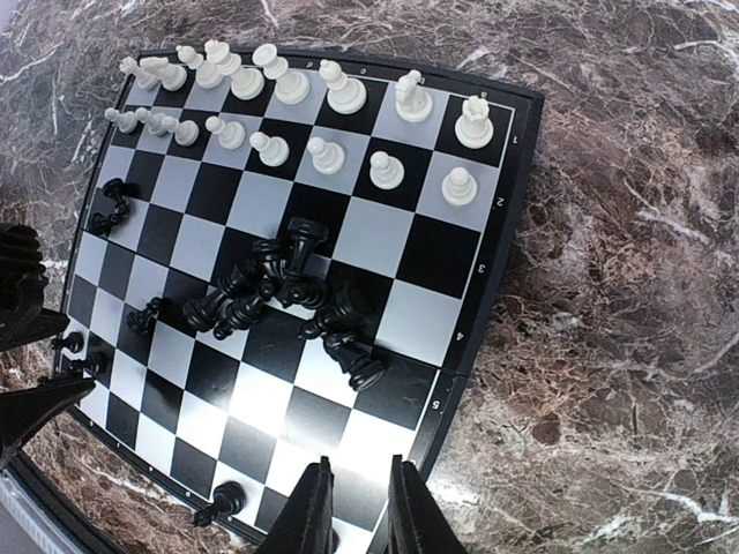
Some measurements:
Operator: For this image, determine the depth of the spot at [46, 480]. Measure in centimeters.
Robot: 27.0
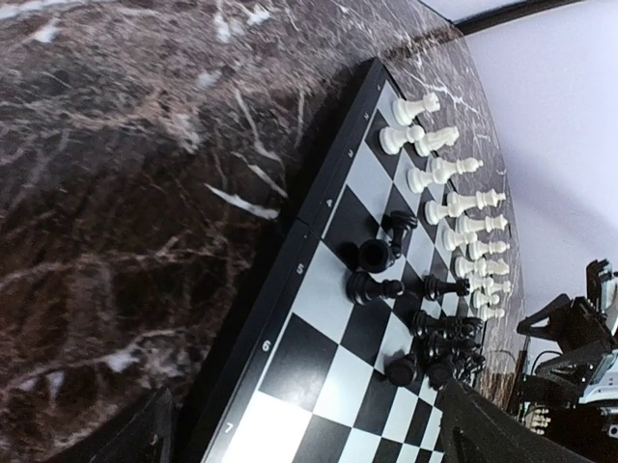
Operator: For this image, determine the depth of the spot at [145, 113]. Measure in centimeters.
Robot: 10.2
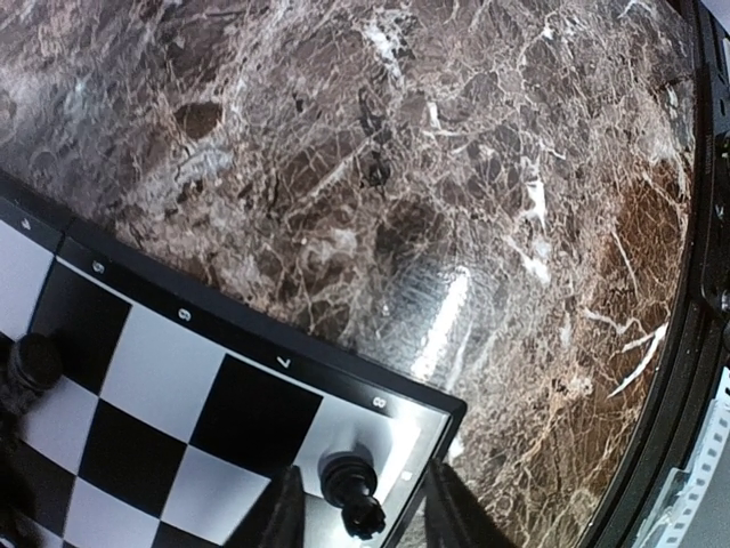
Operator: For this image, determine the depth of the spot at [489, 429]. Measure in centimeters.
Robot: 13.9
